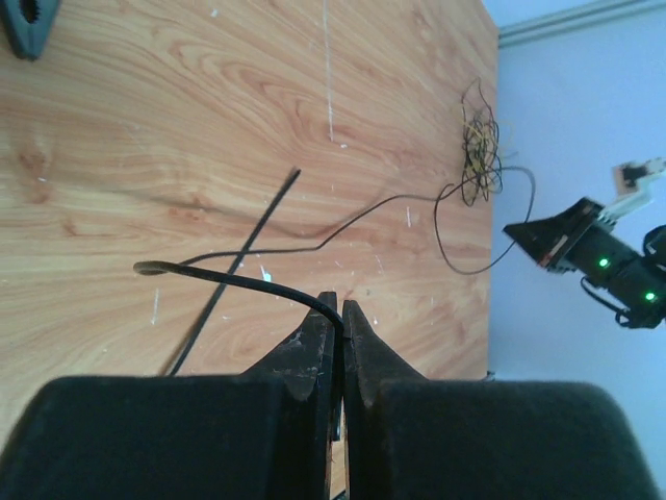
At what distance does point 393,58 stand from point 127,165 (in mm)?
356

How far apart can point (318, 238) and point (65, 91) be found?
0.722ft

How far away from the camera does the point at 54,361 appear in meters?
0.205

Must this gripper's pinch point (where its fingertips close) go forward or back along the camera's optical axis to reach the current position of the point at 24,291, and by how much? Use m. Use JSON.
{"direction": "forward", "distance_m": 0.044}

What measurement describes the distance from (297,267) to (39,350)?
193 mm

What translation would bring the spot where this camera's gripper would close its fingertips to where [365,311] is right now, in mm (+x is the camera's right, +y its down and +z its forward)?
(29, 45, 296)

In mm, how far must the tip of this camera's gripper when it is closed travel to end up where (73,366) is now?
158

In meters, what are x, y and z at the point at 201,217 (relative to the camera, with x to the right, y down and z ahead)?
(-0.093, -0.025, 0.273)

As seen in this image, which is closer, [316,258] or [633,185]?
[316,258]

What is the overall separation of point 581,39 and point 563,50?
0.112 feet

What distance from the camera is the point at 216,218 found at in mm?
283

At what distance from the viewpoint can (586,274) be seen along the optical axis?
494mm

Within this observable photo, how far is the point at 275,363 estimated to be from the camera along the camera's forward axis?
8.4 centimetres

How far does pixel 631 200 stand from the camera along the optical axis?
1.551ft

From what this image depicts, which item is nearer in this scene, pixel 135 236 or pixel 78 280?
pixel 78 280

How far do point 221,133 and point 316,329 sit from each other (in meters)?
0.219

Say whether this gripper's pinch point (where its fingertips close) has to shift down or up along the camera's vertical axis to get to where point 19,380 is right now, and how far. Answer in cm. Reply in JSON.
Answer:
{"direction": "down", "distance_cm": 4.3}

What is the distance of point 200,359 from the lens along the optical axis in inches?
10.86

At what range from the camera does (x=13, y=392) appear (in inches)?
7.53

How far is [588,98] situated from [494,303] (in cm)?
45.4

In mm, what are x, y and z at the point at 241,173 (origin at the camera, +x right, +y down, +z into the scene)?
(-72, -59, 300)

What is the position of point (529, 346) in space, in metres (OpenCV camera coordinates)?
(0.402, 0.196, 0.856)

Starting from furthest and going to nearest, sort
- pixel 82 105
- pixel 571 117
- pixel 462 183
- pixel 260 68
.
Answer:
pixel 571 117 > pixel 462 183 > pixel 260 68 > pixel 82 105

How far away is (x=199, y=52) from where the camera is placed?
0.266m

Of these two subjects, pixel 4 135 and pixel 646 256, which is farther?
pixel 646 256

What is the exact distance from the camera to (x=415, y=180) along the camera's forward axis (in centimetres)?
53.5

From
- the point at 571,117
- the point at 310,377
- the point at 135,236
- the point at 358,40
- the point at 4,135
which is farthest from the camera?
the point at 571,117
